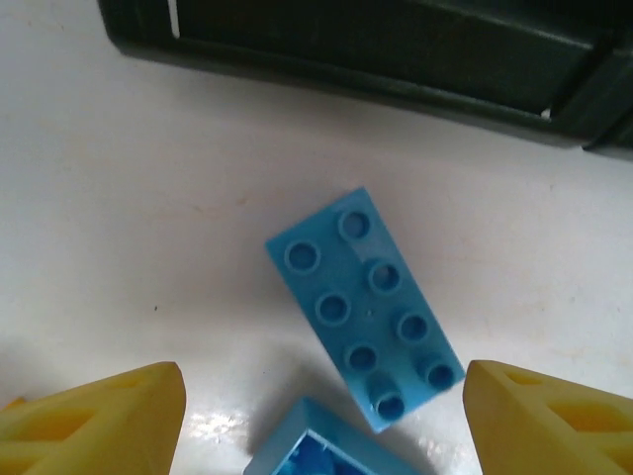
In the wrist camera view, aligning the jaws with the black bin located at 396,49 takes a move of 16 mm right and 72 mm up.
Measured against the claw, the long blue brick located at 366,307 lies right.
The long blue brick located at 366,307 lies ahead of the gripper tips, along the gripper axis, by 18 mm.
